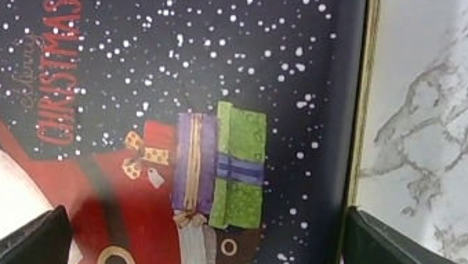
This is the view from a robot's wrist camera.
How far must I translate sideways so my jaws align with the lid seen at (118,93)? left by 0.9 inches
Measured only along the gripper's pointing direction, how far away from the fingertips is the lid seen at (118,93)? approx. 0.9 inches
